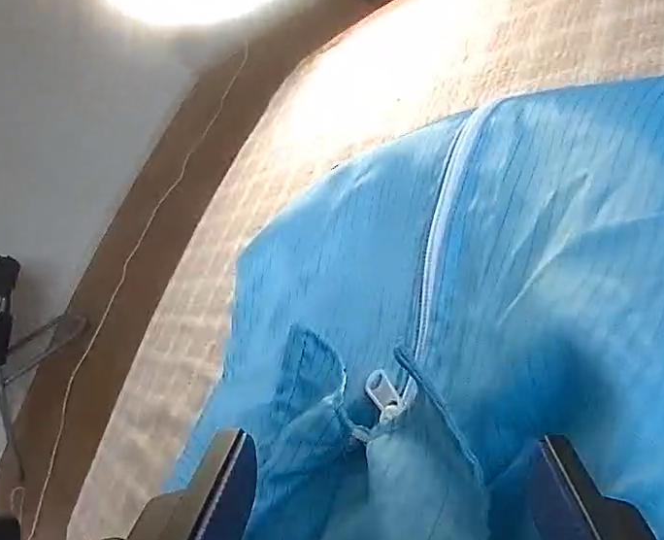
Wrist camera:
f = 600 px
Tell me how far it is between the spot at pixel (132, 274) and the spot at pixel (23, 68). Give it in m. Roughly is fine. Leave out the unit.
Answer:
1.1
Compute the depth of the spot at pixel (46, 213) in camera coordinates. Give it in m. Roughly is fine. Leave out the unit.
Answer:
2.3
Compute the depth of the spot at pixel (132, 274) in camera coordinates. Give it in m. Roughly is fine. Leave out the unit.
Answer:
1.9
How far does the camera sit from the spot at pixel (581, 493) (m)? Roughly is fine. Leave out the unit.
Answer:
0.1
